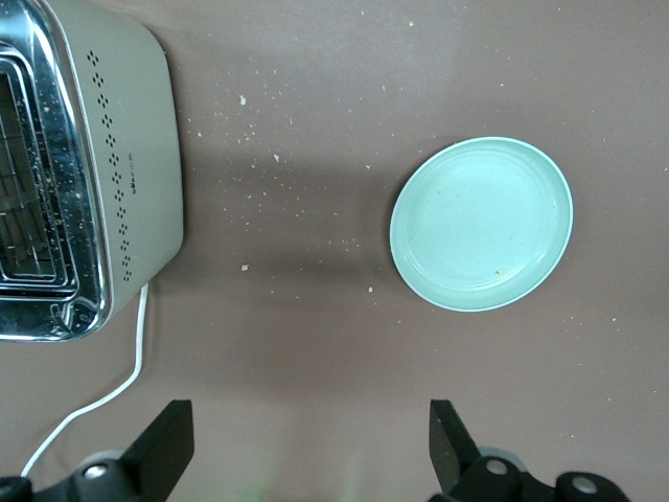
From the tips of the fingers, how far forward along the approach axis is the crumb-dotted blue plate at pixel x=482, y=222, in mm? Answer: 302
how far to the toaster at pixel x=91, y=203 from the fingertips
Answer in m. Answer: 0.211
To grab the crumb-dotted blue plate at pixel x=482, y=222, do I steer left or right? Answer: right
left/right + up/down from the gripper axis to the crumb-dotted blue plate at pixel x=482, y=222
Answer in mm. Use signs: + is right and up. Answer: (173, 74)
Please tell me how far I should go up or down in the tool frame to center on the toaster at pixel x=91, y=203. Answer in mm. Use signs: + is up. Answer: 88
